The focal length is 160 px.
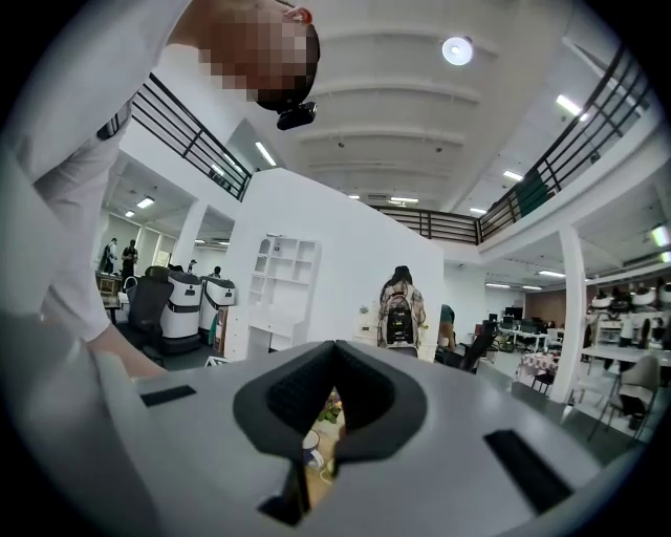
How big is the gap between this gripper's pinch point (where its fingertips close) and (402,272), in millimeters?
1673

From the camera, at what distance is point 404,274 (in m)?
1.596

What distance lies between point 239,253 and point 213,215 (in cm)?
124.0

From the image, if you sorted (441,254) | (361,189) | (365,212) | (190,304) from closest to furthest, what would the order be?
(190,304) < (441,254) < (365,212) < (361,189)

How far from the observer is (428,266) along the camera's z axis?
2.091 metres

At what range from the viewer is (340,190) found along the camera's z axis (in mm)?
7181

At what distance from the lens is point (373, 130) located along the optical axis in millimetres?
3899

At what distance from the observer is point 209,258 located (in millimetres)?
5728

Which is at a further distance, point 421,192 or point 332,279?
point 421,192

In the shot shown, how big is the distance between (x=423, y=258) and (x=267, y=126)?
5.309 metres

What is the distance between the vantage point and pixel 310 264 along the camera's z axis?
2315 millimetres

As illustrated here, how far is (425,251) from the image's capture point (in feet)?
7.047

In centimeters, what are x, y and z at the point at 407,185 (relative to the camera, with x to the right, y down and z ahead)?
(297.4, -336.1, 587.4)

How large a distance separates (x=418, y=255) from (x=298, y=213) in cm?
208.9

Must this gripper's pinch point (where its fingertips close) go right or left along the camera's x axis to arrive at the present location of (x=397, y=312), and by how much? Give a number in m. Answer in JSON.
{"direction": "right", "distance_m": 0.577}

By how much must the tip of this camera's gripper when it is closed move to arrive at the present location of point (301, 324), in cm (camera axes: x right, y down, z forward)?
(-44.5, 71.8, 186.1)

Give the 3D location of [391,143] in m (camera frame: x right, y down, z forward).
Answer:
(1.806, -3.986, 4.245)

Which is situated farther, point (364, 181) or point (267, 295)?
point (364, 181)

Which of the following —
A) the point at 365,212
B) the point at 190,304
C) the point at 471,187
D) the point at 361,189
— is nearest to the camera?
the point at 190,304

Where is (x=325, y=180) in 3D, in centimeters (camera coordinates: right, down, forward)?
(-48.0, -386.0, 670.6)

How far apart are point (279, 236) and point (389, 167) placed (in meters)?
5.122

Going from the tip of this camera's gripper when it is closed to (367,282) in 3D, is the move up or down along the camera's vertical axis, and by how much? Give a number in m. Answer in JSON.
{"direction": "down", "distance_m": 0.189}

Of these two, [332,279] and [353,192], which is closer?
[332,279]

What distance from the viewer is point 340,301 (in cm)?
220.5

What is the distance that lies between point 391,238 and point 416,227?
2040 mm

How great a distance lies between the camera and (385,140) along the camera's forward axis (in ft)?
13.755

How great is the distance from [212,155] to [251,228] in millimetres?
1888
